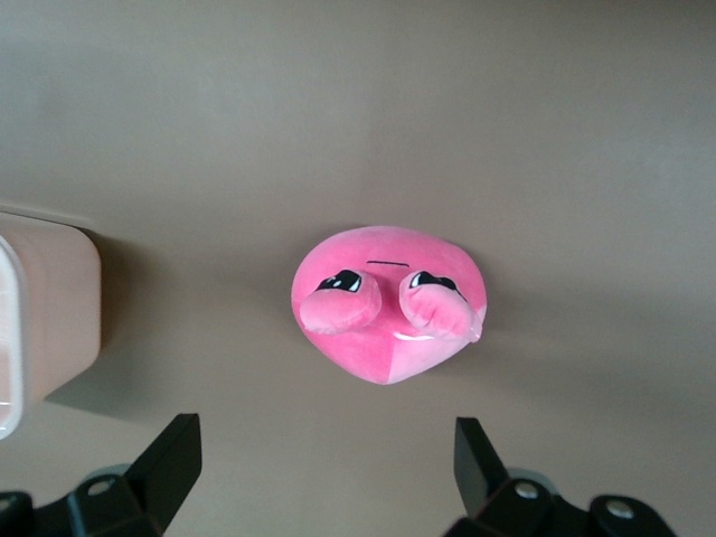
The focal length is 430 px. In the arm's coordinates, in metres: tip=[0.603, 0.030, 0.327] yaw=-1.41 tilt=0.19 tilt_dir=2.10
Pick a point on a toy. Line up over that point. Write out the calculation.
Toy: at (386, 302)
Where the gripper would land: (384, 308)
Error right in the image ≈ 0.002 m
Error up in the image ≈ 0.004 m
Image right, in the arm's axes = (cos(yaw), sin(yaw)) = (cos(-1.41), sin(-1.41)) = (0.160, -0.987)
Image up, in the arm's axes = (-sin(yaw), cos(yaw)) = (0.987, 0.160)
Move = error right × image right + error up × image up = 0.002 × (0.160, -0.987) + 0.004 × (0.987, 0.160) = (0.004, -0.001) m
Goal = tip + move = (0.603, 0.030) + (0.004, -0.001) = (0.607, 0.029) m
Distance to move = √(0.004² + (-0.001)²) = 0.004 m
Already lined up (within 0.02 m)? 0.004 < 0.02, so yes
